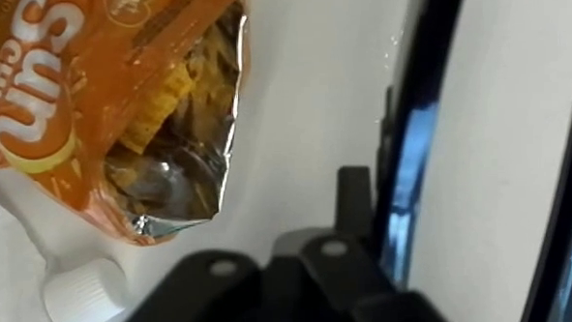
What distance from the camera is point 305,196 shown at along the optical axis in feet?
1.054

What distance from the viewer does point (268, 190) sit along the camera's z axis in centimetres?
32.5

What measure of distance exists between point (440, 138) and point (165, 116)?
117mm

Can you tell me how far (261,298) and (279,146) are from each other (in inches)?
7.96

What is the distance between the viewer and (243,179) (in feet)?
1.075

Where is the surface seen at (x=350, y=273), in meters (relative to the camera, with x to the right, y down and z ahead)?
(0.011, 0.018, 0.117)

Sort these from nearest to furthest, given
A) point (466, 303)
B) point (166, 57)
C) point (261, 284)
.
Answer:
point (261, 284), point (166, 57), point (466, 303)

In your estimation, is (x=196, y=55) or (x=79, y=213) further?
(x=196, y=55)

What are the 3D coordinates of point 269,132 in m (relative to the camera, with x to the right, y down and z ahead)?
(-0.007, -0.013, 0.320)

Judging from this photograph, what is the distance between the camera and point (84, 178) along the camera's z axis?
0.241 metres

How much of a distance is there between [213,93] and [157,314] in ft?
0.623

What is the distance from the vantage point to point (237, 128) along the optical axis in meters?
0.324

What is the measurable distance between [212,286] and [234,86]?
172 mm

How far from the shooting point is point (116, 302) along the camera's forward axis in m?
0.334

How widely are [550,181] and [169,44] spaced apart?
0.166 m

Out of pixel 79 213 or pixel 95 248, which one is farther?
pixel 95 248

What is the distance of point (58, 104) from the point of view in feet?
0.825

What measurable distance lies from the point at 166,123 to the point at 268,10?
0.218 ft

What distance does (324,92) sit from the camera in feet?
1.017

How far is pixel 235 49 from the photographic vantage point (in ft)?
0.892

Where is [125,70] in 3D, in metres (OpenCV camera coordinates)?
(-0.052, -0.030, 0.237)

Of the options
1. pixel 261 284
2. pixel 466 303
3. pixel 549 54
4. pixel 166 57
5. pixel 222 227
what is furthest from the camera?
pixel 222 227

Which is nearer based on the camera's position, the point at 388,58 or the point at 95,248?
the point at 388,58
